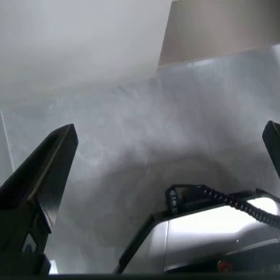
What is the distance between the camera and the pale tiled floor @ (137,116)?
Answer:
around 73.7cm
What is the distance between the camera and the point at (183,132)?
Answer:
around 73.3cm
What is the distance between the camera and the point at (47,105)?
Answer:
around 73.4cm
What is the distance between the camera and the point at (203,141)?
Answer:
around 73.3cm
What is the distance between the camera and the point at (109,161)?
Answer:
around 73.6cm
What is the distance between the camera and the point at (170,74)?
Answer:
around 73.0cm
